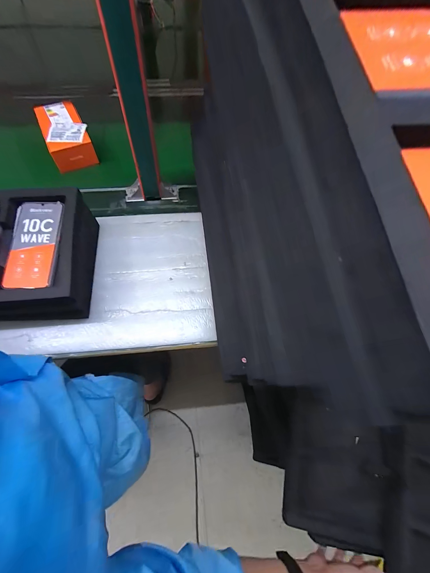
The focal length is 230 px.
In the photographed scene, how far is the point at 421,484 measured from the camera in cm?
45.6

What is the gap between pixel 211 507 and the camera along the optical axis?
0.83 metres

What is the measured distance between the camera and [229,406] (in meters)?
1.03

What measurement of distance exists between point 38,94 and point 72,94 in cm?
10.8

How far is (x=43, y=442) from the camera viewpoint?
21.6cm

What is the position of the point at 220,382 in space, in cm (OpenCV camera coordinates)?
(1.8, 45.9, 104.9)

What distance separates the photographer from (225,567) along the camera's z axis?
288 mm

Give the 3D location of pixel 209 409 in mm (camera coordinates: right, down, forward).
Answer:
(-34, 581, 1028)

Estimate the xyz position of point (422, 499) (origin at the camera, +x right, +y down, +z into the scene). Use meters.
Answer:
(0.407, 0.423, 0.447)

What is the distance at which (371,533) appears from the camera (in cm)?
41.9

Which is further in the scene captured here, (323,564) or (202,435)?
(202,435)

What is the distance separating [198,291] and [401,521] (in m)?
0.60

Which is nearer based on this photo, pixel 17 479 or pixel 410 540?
pixel 17 479

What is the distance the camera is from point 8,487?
15.3 cm

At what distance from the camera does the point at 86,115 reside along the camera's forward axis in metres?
0.77

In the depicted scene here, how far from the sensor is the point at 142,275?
1.582 ft

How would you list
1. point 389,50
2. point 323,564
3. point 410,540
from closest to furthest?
1. point 389,50
2. point 323,564
3. point 410,540

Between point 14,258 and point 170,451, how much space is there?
0.92m

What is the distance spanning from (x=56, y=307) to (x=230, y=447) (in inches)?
37.40

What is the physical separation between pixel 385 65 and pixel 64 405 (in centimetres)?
47.5

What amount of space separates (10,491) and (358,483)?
1.982 feet

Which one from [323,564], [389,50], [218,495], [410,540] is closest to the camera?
[389,50]

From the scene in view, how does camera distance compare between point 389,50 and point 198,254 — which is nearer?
point 389,50
